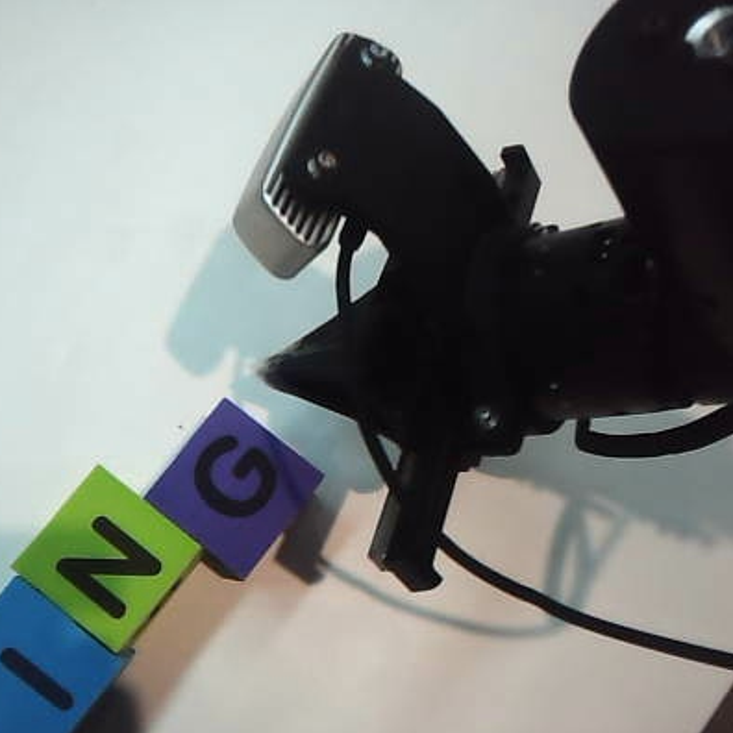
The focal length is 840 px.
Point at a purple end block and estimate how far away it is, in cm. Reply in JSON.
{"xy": [237, 485], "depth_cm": 31.9}
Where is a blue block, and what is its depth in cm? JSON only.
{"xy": [28, 672], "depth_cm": 30.1}
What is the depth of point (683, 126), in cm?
15.0
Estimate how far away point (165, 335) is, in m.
0.379
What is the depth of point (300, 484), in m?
0.320
